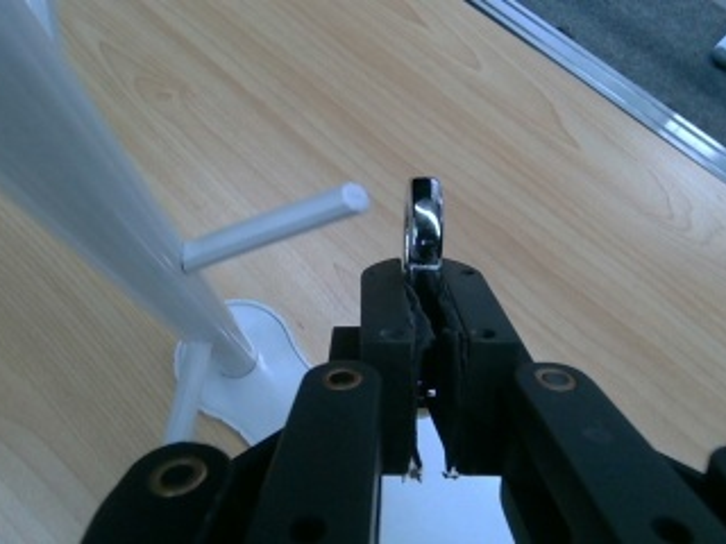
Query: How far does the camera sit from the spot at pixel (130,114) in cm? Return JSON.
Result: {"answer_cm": 30.5}
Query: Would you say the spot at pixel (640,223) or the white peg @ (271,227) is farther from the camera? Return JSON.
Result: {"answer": "spot at pixel (640,223)"}
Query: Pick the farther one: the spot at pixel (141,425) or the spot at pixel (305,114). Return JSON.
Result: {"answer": "spot at pixel (305,114)"}
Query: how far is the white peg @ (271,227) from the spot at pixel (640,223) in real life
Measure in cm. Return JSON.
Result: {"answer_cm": 26.5}
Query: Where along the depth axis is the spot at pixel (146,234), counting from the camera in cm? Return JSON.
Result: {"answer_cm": 10.4}
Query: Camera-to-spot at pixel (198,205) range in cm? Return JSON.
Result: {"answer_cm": 28.6}
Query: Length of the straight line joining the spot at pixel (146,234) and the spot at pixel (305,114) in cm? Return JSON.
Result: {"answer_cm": 22.6}
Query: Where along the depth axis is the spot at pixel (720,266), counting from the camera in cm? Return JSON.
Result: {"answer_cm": 28.5}
